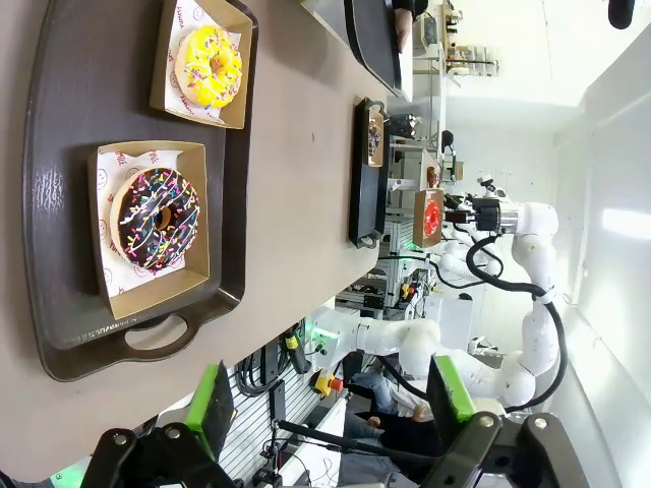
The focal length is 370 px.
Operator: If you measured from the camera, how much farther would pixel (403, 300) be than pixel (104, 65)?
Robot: 2.583 metres
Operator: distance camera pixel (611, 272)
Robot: 2.683 metres
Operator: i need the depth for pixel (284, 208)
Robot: 0.599 metres
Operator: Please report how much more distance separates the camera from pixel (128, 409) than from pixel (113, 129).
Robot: 0.045 metres
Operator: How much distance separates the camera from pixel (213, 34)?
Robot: 0.327 metres
